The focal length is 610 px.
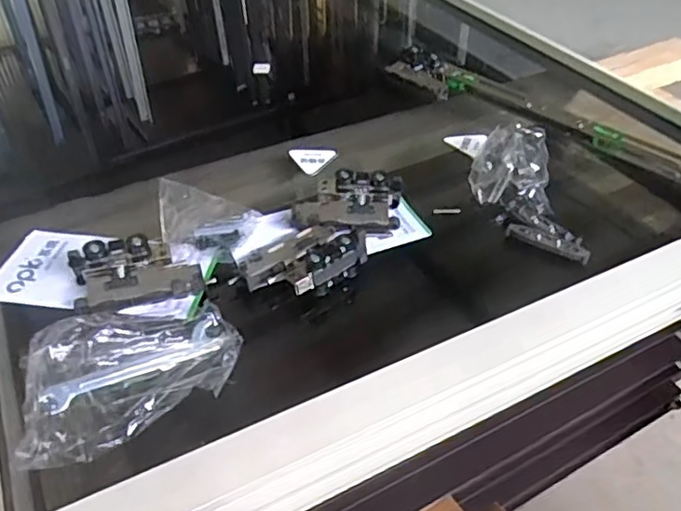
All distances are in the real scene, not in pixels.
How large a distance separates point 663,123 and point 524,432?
401 mm

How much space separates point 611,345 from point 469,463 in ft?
0.79

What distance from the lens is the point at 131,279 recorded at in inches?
17.34

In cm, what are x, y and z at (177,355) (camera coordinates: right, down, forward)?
(-10.5, 6.5, 39.3)

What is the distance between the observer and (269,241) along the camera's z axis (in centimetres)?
49.8

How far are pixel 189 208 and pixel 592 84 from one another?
537 millimetres

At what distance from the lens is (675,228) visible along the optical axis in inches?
28.23

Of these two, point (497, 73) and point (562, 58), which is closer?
point (562, 58)

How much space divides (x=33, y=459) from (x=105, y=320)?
0.311 ft

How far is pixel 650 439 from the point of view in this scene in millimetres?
952

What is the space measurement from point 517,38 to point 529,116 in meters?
0.27

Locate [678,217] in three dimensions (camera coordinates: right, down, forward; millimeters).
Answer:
(399, -45, 708)

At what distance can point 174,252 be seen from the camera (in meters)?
0.48

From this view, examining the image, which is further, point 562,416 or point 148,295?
point 562,416

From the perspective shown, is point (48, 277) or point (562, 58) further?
point (562, 58)

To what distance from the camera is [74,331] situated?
0.39 meters

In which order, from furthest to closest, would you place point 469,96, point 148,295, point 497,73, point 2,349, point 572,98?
point 497,73 > point 572,98 > point 469,96 > point 2,349 > point 148,295

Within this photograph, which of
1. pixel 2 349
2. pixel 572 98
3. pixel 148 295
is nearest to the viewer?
pixel 148 295

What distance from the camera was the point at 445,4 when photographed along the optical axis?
948 millimetres

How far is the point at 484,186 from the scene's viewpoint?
539mm

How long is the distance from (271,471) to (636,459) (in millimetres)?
733

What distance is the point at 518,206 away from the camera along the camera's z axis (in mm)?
519

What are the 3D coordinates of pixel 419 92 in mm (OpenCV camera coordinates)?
(90, -185, 688)
